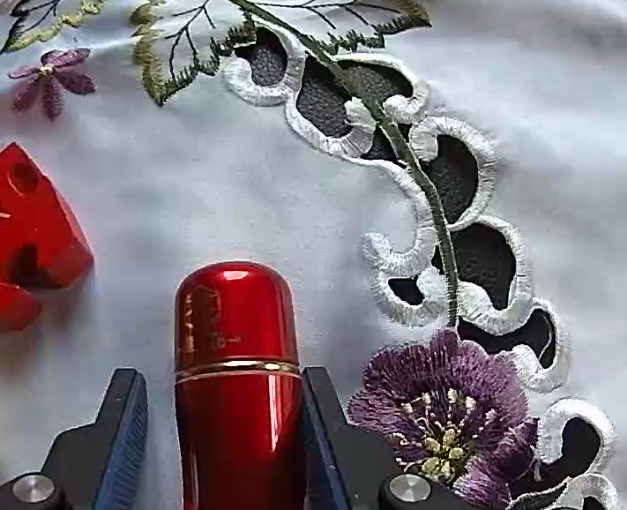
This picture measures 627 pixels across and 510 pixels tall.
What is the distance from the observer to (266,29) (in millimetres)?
157

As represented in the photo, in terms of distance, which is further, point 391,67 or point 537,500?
point 391,67

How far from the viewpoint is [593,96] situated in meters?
0.16

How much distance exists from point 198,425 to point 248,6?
128mm

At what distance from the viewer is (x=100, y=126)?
14.2 cm

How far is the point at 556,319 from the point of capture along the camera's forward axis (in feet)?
0.43

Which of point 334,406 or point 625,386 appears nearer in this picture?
point 334,406

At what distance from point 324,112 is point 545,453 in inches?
4.23

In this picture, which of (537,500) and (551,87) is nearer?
(537,500)

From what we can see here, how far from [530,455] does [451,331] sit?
37mm

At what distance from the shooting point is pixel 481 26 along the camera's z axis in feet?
0.54

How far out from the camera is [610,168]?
0.15 metres

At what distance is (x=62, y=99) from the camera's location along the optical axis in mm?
144

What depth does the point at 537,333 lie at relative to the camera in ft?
0.42

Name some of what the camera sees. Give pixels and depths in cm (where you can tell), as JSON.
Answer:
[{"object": "gold band", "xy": [237, 368]}, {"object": "purple embroidered flower", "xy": [442, 413], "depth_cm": 12.1}]

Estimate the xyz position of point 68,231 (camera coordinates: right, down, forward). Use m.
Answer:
(-0.057, -0.005, 0.118)

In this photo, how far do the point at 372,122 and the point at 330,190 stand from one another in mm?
25

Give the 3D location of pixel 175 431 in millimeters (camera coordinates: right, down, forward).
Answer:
(-30, 40, 116)
